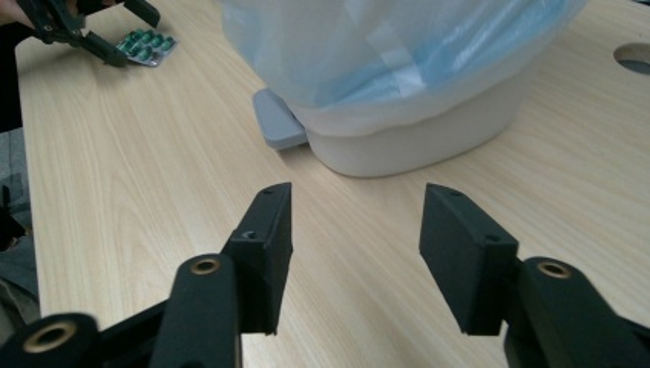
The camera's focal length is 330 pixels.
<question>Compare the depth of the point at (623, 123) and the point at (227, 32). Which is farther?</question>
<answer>point at (623, 123)</answer>
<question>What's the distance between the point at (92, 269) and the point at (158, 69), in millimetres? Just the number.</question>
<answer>243</answer>
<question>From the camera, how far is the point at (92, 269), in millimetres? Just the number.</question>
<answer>239</answer>
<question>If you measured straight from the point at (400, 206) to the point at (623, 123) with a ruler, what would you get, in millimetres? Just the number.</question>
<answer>191</answer>
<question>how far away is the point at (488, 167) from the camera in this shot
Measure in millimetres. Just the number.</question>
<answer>249</answer>
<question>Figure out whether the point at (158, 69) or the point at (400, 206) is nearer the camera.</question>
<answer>point at (400, 206)</answer>
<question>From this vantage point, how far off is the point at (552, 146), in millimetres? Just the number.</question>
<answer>254</answer>
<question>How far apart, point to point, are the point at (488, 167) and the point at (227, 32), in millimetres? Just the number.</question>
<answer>204</answer>
